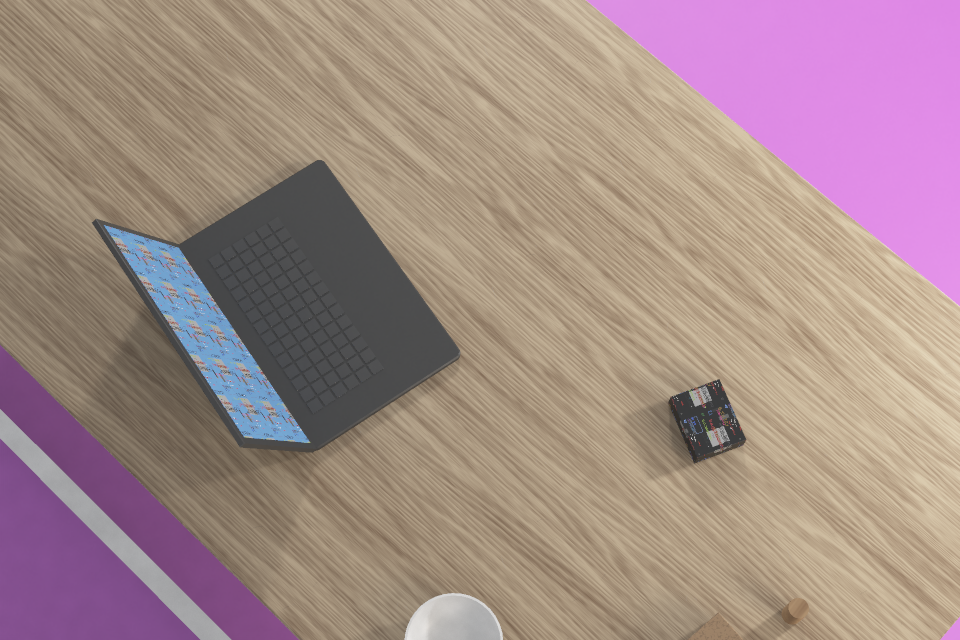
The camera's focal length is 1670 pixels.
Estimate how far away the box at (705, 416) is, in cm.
218.7
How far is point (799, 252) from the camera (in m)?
2.278
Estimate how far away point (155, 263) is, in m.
2.130
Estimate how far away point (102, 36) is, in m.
2.380
